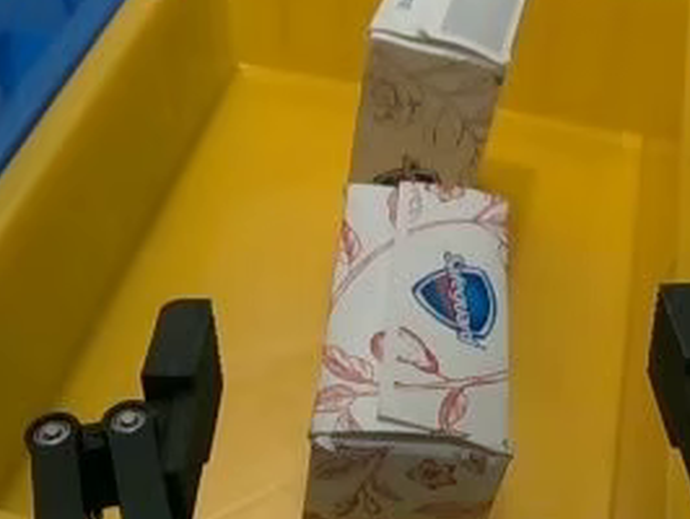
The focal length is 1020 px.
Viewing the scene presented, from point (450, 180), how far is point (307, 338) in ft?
0.228

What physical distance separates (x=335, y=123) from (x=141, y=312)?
0.105m

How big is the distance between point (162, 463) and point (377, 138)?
142 millimetres

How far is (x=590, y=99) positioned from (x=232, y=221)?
136 millimetres

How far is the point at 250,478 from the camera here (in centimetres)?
28.3

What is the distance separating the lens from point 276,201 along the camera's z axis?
348 mm

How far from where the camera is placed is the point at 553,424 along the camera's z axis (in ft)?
0.973

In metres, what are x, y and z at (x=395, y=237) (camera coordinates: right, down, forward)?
(0.010, -0.005, 0.203)

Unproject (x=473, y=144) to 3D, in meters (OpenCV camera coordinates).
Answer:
(0.034, -0.031, 0.267)

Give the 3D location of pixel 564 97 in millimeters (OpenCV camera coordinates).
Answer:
(80, -59, 366)

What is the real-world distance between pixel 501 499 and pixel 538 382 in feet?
0.135

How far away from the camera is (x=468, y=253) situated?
201 millimetres

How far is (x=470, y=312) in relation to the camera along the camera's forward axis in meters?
0.192

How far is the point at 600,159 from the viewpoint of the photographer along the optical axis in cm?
36.5

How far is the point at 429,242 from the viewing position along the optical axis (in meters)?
0.201

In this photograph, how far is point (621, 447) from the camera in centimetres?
29.1

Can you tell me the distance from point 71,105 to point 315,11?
0.117 metres

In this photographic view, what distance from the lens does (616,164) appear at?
36.3 cm
